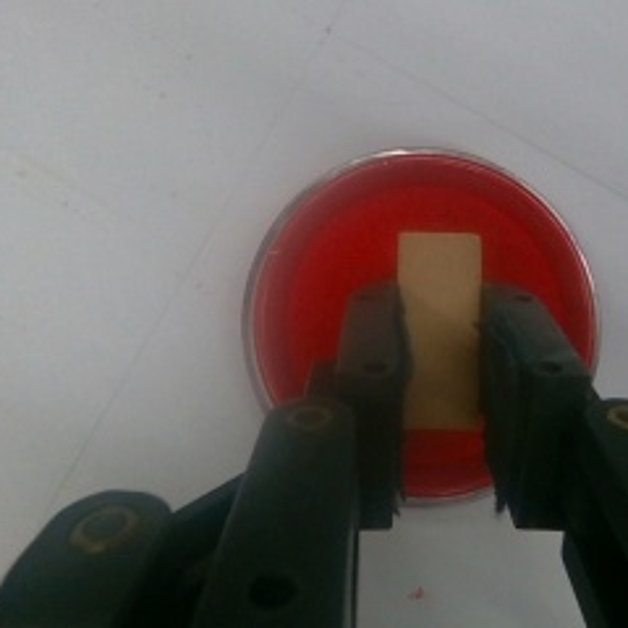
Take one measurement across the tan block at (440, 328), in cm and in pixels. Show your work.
True size ≈ 3.3 cm
Opposite edges: (440, 234), (440, 430)
Size in pixels = 430 - 234 = 196 px
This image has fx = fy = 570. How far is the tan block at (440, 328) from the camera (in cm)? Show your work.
Depth = focal length × true size / size in pixels = 570 × 3.3 / 196 = 9.6 cm
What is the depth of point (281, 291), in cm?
12.5
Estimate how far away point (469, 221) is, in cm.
13.2
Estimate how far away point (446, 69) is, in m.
0.148
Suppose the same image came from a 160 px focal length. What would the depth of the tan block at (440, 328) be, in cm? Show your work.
Depth = focal length × true size / size in pixels = 160 × 3.3 / 196 = 2.7 cm
